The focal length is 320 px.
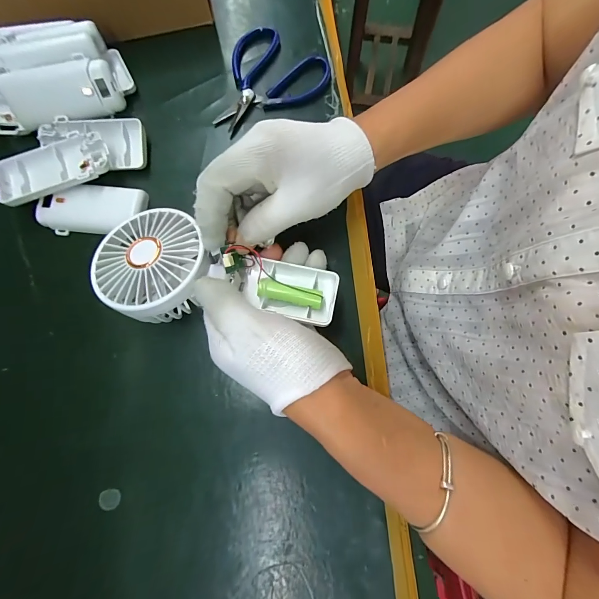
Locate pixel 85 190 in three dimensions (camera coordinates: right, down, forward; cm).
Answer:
(-19.2, -9.7, 28.3)

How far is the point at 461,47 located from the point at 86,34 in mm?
334

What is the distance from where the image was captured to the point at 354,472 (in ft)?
0.66

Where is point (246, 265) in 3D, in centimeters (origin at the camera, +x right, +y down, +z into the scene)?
(-4.2, -2.7, 25.2)

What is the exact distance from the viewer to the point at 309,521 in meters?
0.24

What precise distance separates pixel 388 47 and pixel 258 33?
0.99m

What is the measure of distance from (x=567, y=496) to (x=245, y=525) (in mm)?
214

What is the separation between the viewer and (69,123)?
0.953 feet

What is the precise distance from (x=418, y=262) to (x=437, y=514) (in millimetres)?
231

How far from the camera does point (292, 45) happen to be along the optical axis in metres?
0.33

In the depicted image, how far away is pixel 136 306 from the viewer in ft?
0.72

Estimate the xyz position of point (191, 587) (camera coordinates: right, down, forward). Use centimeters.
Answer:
(-8.0, 21.3, 23.4)

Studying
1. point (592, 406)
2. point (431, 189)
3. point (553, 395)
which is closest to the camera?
point (592, 406)

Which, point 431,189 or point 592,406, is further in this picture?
point 431,189

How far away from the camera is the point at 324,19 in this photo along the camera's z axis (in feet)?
1.10

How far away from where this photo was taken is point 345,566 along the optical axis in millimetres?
237

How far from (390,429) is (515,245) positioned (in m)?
0.16

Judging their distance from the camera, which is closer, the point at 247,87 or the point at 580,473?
the point at 580,473

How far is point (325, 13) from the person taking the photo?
1.101ft

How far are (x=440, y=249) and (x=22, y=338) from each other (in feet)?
1.30

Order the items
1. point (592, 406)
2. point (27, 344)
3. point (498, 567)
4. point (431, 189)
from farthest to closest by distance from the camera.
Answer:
point (431, 189) → point (27, 344) → point (498, 567) → point (592, 406)

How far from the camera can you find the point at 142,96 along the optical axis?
0.32 metres

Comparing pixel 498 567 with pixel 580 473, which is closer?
pixel 580 473
